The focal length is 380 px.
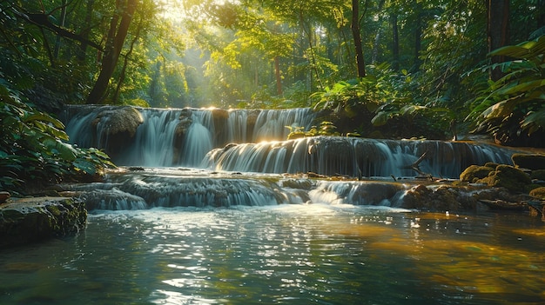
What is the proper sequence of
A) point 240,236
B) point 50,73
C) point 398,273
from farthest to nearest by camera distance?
point 50,73
point 240,236
point 398,273

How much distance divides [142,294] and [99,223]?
306 cm

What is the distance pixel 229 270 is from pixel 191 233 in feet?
5.50

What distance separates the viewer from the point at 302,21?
19.0m

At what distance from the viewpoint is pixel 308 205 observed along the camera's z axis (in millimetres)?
7453

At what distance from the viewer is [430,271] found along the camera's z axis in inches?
116

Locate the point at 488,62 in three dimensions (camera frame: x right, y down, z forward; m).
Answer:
(7.82, -3.27, 13.57)

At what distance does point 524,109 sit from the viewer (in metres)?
11.7

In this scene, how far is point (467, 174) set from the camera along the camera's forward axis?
9.11 m

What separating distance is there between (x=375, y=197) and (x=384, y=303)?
5.57 metres

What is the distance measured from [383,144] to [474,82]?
20.0 ft

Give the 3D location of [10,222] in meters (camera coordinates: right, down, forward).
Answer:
(-2.57, 0.69, 3.67)

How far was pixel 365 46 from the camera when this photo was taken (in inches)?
1246

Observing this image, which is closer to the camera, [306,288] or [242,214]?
[306,288]

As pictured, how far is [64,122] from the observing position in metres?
15.5

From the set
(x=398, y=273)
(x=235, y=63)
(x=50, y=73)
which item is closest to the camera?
(x=398, y=273)

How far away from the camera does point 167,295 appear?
7.78 ft

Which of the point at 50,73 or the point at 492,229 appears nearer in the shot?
the point at 492,229

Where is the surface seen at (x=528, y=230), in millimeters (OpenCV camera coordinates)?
(3313, 1016, 4867)

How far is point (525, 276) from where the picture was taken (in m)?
2.81

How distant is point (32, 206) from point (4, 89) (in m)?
1.55

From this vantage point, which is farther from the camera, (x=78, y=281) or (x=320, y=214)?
(x=320, y=214)

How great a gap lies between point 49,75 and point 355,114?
474 inches
